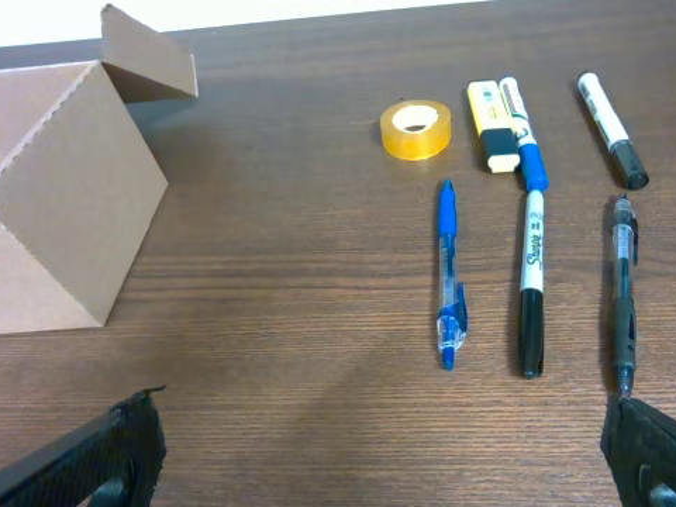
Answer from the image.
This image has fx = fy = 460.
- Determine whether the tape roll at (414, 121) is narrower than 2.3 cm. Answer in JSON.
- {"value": false}
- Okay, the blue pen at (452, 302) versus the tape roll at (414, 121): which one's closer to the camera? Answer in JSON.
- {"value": "blue pen"}
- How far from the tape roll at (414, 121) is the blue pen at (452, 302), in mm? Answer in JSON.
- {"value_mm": 166}
